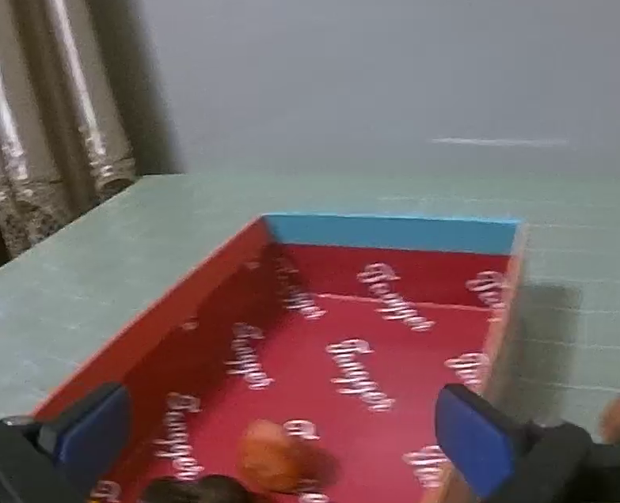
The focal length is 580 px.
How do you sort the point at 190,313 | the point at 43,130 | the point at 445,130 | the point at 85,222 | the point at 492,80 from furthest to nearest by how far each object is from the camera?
1. the point at 43,130
2. the point at 85,222
3. the point at 445,130
4. the point at 492,80
5. the point at 190,313

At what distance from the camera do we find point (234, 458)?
0.263 m

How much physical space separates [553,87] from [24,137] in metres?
0.619

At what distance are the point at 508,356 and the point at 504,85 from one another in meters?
0.326

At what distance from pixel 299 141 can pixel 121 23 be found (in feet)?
1.004

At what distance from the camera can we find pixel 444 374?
0.954 feet

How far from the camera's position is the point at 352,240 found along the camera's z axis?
35.4cm

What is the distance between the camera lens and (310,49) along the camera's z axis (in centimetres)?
60.1

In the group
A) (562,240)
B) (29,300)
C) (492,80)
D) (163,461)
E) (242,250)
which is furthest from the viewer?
(492,80)

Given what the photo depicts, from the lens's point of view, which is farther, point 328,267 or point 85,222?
point 85,222

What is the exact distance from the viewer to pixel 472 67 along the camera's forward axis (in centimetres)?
52.1

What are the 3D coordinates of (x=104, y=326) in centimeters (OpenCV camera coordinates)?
(-14.6, 5.3, 39.9)

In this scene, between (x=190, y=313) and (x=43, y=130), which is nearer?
(x=190, y=313)

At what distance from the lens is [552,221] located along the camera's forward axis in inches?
16.50

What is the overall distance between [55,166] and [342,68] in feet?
1.319

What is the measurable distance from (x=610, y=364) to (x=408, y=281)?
12.9cm

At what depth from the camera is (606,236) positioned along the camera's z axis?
0.384 m

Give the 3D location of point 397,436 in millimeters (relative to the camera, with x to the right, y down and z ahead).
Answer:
(40, 85, 259)

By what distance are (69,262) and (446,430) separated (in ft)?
1.531

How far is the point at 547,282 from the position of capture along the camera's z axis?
0.351 metres

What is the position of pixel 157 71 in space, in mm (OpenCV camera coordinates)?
(-196, -235, 725)

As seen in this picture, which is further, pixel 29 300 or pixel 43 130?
pixel 43 130

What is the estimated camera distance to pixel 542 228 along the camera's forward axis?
41.4 cm
